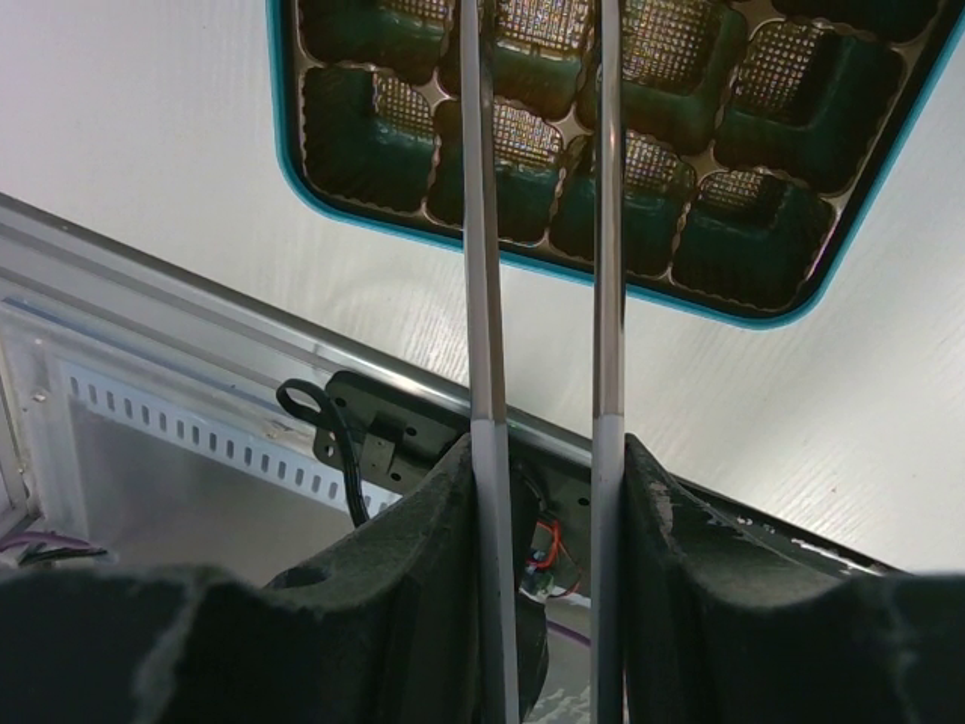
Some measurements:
* **the tray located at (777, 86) fingertip range:** 0.147 metres
